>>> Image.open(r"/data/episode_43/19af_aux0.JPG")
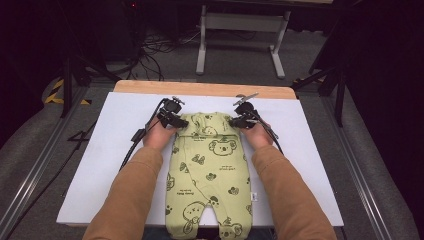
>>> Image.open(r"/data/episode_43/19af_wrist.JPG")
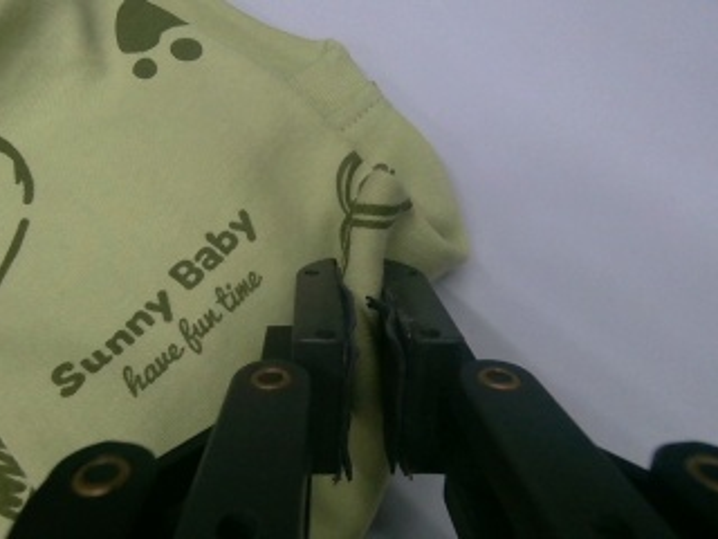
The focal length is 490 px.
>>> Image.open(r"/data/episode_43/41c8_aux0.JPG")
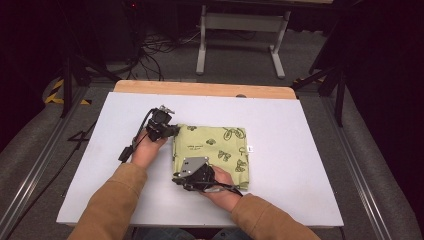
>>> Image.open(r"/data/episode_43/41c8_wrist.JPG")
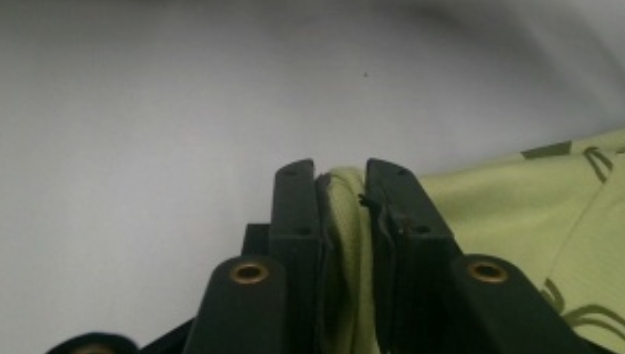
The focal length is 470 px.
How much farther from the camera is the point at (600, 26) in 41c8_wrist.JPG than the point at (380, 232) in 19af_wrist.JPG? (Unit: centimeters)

11.1 centimetres

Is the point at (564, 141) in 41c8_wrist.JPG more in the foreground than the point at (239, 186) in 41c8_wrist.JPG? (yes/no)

no

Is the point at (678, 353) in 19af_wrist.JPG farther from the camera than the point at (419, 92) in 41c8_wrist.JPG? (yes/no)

no

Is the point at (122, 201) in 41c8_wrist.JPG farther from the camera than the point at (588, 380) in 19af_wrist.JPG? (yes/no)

yes

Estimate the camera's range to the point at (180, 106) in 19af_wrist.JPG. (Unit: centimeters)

9.7 centimetres

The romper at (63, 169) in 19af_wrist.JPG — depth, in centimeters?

9.0 centimetres

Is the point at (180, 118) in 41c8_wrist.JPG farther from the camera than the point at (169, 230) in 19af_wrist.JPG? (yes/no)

yes

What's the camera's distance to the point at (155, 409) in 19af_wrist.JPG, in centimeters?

8.1 centimetres

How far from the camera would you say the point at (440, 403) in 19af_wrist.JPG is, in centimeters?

7.5 centimetres

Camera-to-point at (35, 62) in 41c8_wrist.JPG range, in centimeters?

15.2 centimetres

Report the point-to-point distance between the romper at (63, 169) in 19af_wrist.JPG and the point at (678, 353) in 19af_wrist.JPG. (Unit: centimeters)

13.5 centimetres

